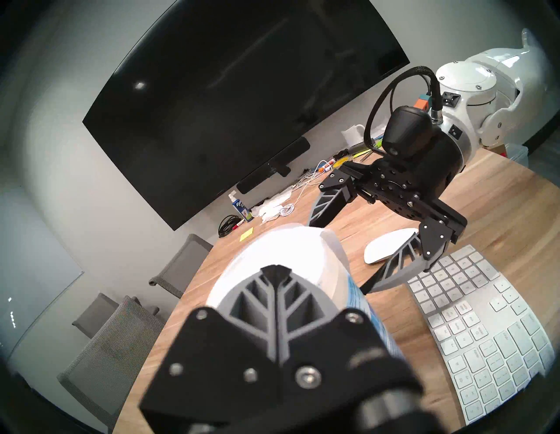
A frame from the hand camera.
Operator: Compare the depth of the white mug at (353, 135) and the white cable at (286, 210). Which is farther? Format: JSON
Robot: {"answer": "white mug"}
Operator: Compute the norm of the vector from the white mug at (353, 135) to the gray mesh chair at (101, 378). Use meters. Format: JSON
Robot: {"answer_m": 1.501}
